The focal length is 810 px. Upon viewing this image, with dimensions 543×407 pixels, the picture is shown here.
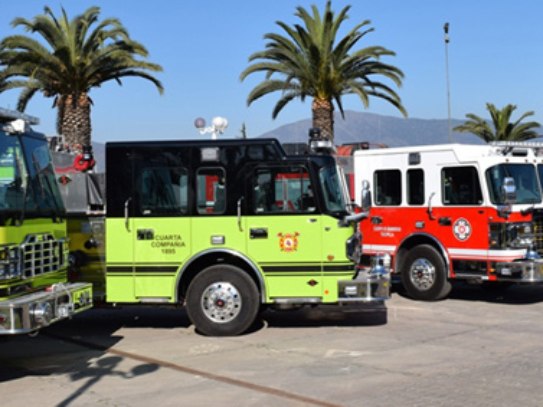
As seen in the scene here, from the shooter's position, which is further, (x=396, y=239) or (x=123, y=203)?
(x=396, y=239)

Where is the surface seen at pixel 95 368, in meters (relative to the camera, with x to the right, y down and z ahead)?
(-1.94, 1.83, 9.02)

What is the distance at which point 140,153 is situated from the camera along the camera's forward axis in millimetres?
10986

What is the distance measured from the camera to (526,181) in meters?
13.4

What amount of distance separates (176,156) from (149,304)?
2029 millimetres

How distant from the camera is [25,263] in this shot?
837 cm

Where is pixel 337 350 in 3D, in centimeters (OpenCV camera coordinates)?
(80, 178, 986)

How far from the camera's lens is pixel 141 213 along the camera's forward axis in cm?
1089

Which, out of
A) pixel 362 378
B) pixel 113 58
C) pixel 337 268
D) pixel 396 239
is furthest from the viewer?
pixel 113 58

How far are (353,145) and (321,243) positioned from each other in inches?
299

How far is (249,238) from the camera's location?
1068 centimetres

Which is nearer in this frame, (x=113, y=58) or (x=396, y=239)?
(x=396, y=239)

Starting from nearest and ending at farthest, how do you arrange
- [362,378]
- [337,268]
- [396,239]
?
[362,378] → [337,268] → [396,239]

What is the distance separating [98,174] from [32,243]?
3093 mm

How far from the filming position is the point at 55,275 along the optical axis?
9.29 meters

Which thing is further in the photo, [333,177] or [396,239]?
[396,239]

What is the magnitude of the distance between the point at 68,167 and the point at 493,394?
21.7ft

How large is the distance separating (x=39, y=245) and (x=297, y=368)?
3.09 m

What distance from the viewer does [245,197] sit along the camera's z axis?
10760 mm

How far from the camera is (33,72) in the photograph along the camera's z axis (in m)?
26.5

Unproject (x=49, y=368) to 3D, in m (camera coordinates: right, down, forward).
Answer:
(-2.48, 1.85, 9.12)

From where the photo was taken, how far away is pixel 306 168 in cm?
1073

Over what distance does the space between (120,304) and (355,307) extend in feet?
13.8
